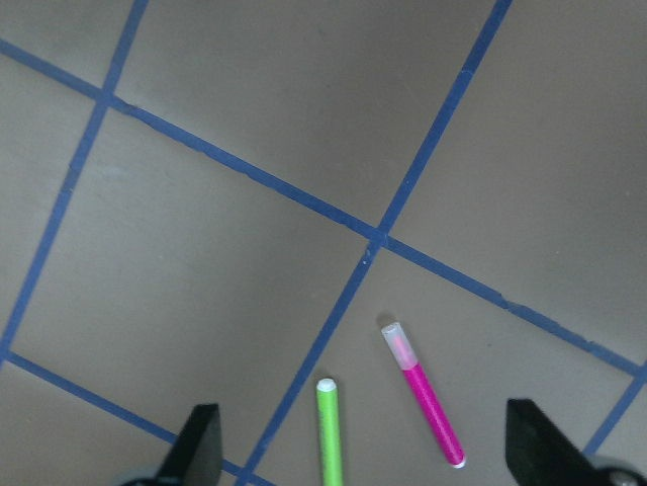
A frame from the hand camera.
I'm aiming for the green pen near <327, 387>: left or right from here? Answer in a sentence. To grasp the green pen near <327, 387>, the jaws have to slide left.
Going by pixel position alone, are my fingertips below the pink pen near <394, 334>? Yes.
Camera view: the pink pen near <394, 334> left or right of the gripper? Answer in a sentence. With the gripper as reference, the pink pen near <394, 334> sits to the right.
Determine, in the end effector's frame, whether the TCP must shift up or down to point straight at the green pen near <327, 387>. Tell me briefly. Shift down.
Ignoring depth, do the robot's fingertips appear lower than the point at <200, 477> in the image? No.
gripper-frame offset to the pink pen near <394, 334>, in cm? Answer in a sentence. It's 4.2 cm to the right, 3.7 cm down and 20.7 cm forward.
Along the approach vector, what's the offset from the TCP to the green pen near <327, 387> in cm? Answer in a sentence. The forward offset of the green pen near <327, 387> from the gripper's fingertips along the gripper's pointing direction is 21.0 cm.
